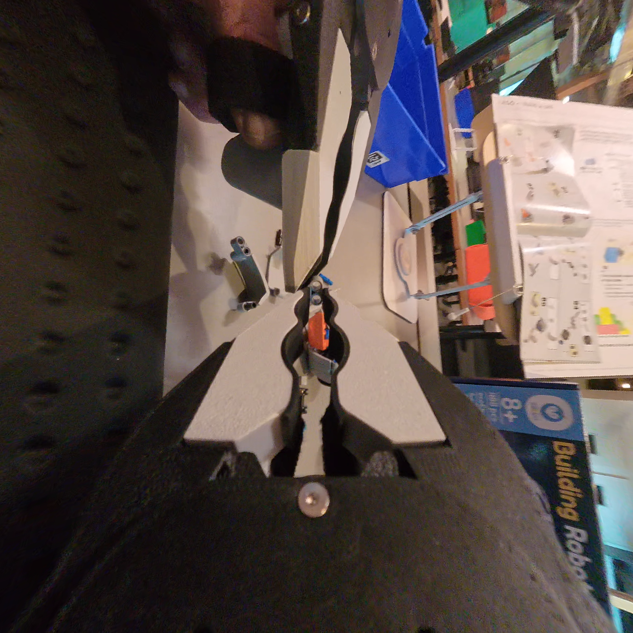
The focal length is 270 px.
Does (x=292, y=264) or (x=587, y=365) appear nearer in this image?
(x=292, y=264)

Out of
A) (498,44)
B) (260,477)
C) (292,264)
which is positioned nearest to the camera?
(260,477)

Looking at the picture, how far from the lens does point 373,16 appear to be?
0.110 m

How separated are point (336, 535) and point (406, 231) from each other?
55.9 cm

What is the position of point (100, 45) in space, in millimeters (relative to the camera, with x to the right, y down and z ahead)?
(-112, -141, 138)

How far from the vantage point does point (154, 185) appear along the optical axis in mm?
153

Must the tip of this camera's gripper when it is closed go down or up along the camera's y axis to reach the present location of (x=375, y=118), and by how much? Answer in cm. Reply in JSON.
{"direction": "up", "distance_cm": 10.6}

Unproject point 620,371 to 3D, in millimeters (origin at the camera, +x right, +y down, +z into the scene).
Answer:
(429, 77, 374)

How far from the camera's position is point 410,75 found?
461 mm

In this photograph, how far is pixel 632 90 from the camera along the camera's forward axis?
16.342 feet

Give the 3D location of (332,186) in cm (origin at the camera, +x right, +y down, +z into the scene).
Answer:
(0.7, -6.0, 12.3)

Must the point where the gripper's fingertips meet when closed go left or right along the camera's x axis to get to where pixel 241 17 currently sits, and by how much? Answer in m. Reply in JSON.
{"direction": "left", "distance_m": 0.029}

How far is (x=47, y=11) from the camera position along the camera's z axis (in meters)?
0.123

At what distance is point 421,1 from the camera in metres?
2.084

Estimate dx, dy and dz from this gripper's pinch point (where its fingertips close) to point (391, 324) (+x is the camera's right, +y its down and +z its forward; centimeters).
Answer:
(12.7, 2.9, 30.3)

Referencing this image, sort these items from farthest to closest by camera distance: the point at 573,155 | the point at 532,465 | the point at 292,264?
the point at 573,155
the point at 532,465
the point at 292,264

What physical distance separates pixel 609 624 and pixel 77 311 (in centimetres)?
17.8

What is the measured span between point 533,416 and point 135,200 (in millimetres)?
474

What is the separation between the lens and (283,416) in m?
0.069

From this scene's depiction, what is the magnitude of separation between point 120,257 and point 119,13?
0.138 m

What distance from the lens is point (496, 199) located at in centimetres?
38.5

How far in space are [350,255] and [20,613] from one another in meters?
0.364

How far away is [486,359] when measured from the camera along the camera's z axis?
141.8 cm

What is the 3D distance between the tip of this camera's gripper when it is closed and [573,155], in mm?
536

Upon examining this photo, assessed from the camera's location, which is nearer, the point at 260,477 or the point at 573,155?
the point at 260,477

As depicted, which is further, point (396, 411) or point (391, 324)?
point (391, 324)
